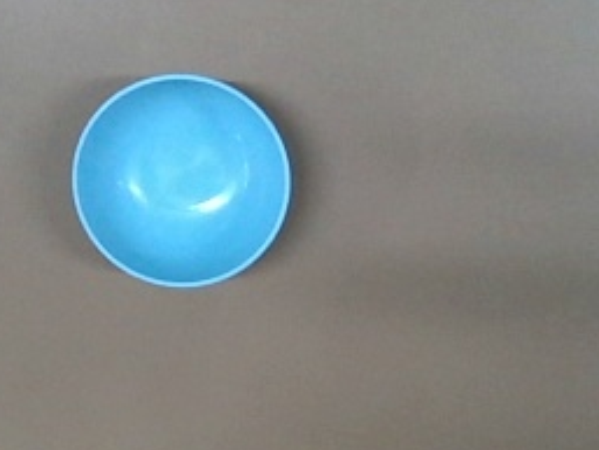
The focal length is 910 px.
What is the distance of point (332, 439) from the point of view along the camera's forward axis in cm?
65.7

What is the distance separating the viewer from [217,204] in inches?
23.68

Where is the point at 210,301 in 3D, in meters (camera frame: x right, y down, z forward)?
(-0.063, 0.053, 0.631)

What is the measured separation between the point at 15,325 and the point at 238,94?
23.5 cm

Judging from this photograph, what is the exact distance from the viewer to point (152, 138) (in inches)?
23.28

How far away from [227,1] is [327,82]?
8.5 cm

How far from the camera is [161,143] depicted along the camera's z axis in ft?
1.949

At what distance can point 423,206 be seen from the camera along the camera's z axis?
0.621 metres

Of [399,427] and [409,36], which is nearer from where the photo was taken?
[409,36]

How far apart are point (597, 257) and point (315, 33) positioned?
0.796ft

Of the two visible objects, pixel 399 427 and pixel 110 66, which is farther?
pixel 399 427

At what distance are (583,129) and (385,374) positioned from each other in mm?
212

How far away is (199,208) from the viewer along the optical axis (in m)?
0.603

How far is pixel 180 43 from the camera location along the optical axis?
58.9cm

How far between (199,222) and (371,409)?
183 mm

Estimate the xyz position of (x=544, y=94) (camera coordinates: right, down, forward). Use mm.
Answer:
(158, -86, 606)

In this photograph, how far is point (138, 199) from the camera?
60.0 centimetres

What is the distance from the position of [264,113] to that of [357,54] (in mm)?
72

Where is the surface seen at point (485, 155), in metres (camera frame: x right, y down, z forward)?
(0.122, -0.047, 0.614)

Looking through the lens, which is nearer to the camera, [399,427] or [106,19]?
[106,19]

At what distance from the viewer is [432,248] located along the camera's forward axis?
627 millimetres
